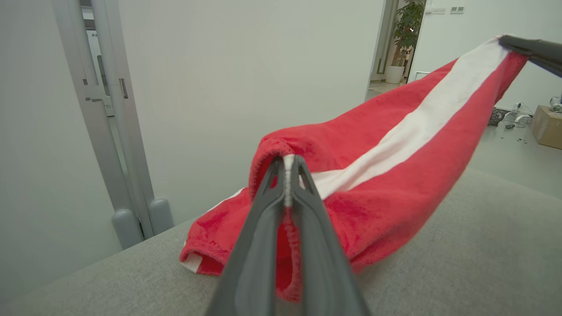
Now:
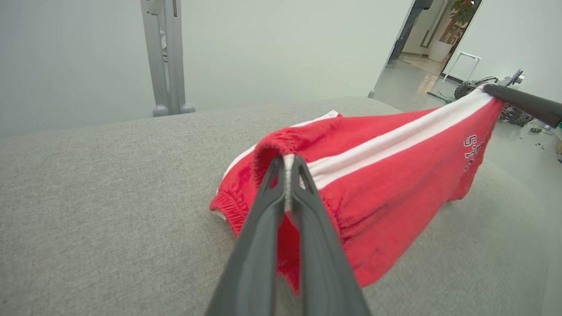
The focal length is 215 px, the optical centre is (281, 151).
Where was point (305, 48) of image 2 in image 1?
[286, 101]
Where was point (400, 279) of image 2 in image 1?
out of view
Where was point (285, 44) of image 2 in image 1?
[264, 102]
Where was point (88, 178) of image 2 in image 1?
out of view
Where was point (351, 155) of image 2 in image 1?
moved
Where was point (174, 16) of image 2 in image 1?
[125, 97]
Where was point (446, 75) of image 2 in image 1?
hidden
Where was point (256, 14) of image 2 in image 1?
[226, 77]
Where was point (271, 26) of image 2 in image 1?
[246, 87]
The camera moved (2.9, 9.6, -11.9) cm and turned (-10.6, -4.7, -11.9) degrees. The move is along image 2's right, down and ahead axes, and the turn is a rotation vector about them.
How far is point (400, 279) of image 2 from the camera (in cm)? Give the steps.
Match in image 1: out of view, so can't triangulate
Depth by eye ≈ 19.0 cm
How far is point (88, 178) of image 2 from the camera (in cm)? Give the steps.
Match in image 1: out of view, so can't triangulate
Depth by eye ≈ 20.6 cm
